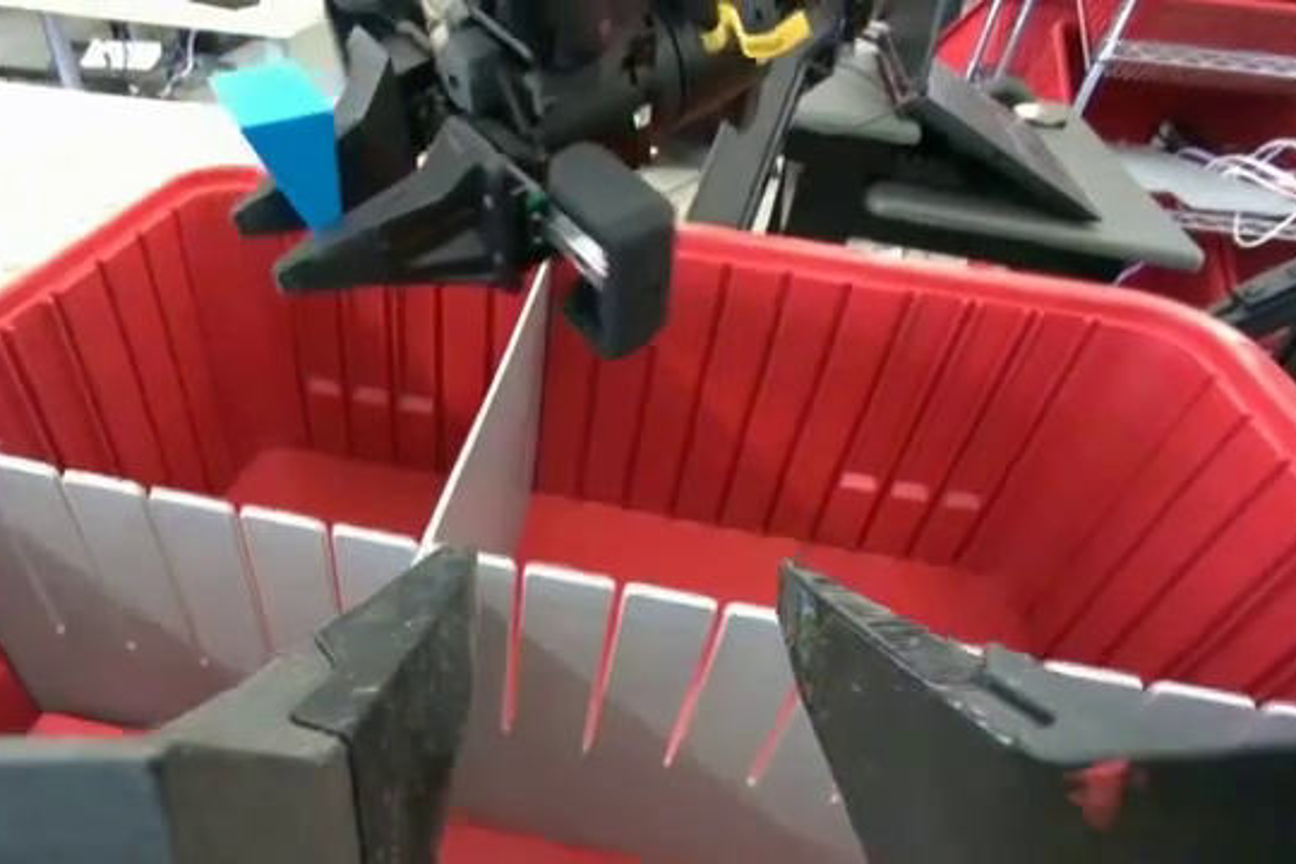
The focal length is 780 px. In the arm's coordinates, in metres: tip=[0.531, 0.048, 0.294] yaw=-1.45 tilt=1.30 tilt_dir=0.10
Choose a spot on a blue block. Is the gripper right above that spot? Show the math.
Blue block: at (270, 94)
Spot straight below the gripper: below the image
Error right in the image: about -0.095 m
Error up in the image: about 0.162 m
Image right, in the arm's axes = (cos(yaw), sin(yaw)) = (cos(-1.45), sin(-1.45)) = (0.121, -0.993)
Image up, in the arm's axes = (-sin(yaw), cos(yaw)) = (0.993, 0.121)
Move = error right * image right + error up * image up = -0.095 * (0.121, -0.993) + 0.162 * (0.993, 0.121) = (0.149, 0.114) m
Goal = tip + move = (0.531, 0.048) + (0.149, 0.114) = (0.680, 0.162) m
Length of the move = sqrt(0.149^2 + 0.114^2) = 0.188 m
Lined up (within 0.02 m)? 0.188 >= 0.02, so no
